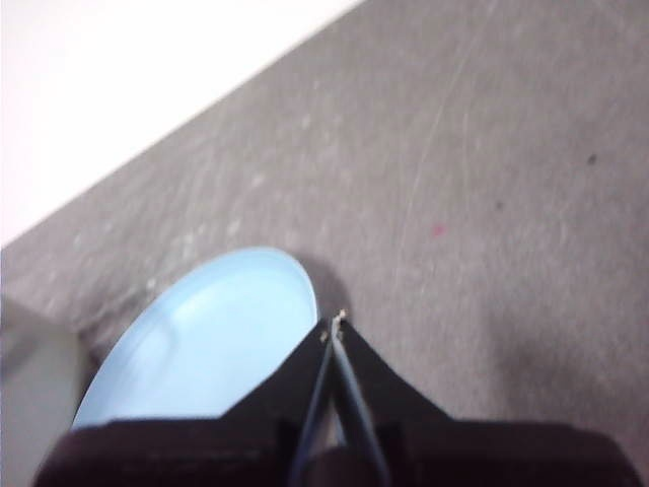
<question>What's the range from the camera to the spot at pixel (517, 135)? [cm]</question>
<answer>29.3cm</answer>
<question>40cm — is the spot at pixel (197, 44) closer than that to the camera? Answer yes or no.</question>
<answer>no</answer>
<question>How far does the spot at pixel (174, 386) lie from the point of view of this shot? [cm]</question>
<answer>31.9cm</answer>
